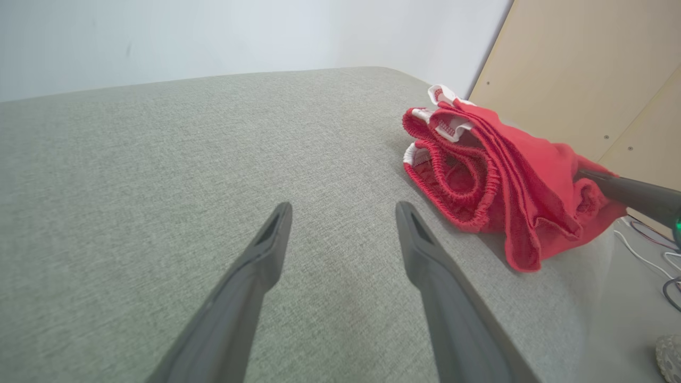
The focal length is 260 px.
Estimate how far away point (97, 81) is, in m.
0.399
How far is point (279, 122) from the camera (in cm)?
25.0
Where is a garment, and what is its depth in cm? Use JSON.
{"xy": [500, 169], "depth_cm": 17.5}
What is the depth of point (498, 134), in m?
0.181
